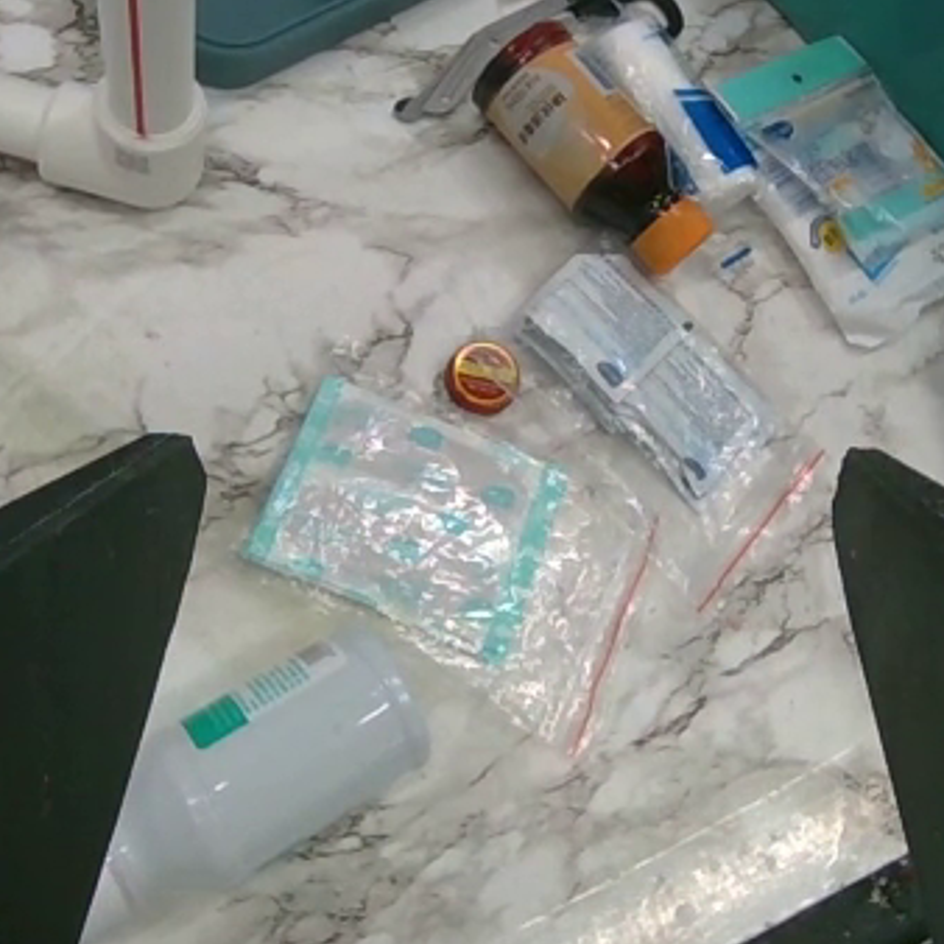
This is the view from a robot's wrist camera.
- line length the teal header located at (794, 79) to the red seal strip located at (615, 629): 24.2 centimetres
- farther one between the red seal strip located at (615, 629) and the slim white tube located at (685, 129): the slim white tube
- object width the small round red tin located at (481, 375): 2.8 centimetres
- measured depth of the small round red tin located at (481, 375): 38.1 centimetres
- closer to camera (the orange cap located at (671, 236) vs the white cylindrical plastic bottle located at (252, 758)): the white cylindrical plastic bottle
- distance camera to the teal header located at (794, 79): 46.2 centimetres
